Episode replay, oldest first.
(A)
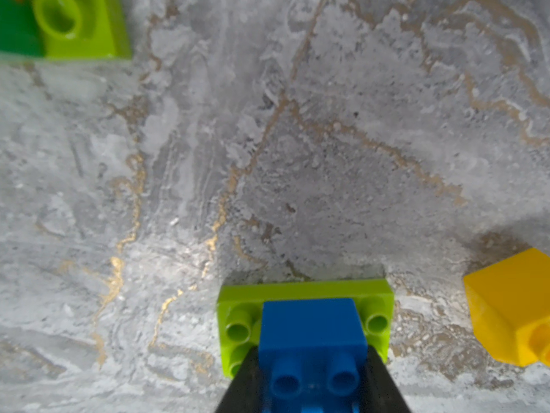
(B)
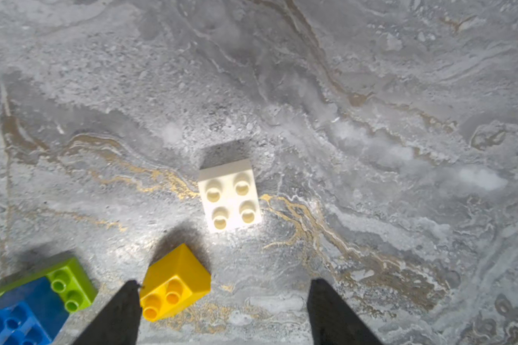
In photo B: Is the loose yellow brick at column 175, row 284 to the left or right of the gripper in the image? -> left
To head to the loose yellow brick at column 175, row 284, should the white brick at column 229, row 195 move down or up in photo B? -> down
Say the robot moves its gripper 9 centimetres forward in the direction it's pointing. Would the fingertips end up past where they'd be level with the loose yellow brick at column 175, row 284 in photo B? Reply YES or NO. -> YES
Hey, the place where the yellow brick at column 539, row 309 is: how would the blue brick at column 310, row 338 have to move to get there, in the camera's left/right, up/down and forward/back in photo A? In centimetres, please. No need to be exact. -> right 7 centimetres, then up 0 centimetres, then forward 1 centimetre
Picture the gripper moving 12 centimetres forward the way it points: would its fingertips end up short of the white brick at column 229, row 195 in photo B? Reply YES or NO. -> NO
